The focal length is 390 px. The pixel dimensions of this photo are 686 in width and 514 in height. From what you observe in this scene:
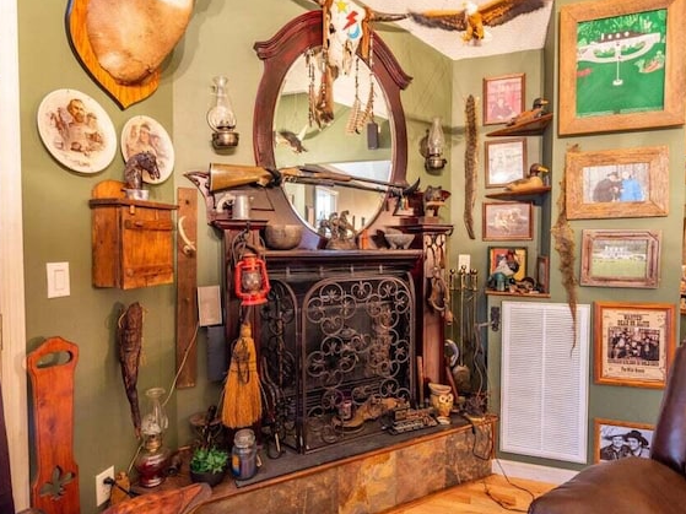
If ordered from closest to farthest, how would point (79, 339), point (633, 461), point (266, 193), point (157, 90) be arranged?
point (633, 461) → point (79, 339) → point (157, 90) → point (266, 193)

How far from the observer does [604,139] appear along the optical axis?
88.9 inches

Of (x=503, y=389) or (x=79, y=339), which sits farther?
(x=503, y=389)

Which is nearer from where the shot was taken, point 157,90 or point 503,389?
point 157,90

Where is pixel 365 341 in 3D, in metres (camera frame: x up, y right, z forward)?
(-0.49, 0.13, 2.28)

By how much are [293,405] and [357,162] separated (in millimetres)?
1488

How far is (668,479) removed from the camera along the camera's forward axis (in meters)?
1.13

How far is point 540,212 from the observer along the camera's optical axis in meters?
2.71

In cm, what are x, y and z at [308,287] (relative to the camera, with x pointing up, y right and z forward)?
(-16, -18, 209)

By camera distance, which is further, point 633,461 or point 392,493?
point 392,493

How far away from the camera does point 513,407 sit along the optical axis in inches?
95.7

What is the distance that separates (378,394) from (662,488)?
143cm

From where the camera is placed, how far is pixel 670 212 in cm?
213

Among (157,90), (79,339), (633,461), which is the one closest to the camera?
(633,461)

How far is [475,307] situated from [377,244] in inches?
35.9

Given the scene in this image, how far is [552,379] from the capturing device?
234cm

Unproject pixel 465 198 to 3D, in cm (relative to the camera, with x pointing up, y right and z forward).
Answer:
(45, 94, 296)

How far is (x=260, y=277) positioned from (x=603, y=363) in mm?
2019

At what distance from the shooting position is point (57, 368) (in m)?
1.32

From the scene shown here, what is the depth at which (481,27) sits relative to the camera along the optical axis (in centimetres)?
234

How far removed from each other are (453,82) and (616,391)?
93.0 inches

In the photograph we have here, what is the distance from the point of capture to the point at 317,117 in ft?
7.39

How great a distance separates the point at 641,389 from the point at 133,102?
2.97 metres
